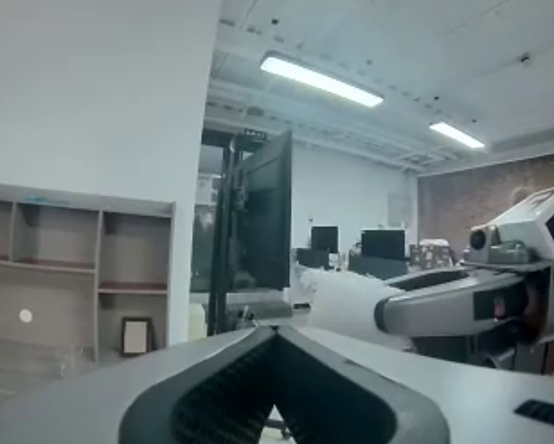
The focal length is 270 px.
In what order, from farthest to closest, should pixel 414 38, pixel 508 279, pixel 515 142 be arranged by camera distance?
pixel 515 142 > pixel 414 38 > pixel 508 279

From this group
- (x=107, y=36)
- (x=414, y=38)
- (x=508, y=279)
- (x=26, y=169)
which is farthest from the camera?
(x=414, y=38)

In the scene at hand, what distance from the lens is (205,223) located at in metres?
3.723

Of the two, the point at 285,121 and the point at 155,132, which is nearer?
the point at 155,132

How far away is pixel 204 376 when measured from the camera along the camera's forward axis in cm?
7.4

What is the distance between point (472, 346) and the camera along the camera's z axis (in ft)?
0.561

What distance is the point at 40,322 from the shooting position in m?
0.836

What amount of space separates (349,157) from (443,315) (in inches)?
182.86

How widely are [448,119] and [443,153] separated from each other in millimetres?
1007

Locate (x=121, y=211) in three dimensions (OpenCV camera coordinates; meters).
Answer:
(-0.550, -0.029, 0.880)

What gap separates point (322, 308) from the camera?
0.587ft

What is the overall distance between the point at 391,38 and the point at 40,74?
2.489 meters

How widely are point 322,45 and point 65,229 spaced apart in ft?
7.937

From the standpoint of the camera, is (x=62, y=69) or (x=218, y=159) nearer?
(x=62, y=69)

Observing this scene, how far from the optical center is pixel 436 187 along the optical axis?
4730 mm

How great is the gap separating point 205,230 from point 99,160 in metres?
2.814

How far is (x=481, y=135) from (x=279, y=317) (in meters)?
4.268

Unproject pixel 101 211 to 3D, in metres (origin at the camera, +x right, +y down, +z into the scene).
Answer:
(-0.607, -0.026, 0.841)

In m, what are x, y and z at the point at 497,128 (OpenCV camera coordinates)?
(3.451, -1.359, 3.398)

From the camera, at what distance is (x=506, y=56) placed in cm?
182.6

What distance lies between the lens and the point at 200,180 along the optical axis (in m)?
3.783

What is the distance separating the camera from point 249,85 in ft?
9.016
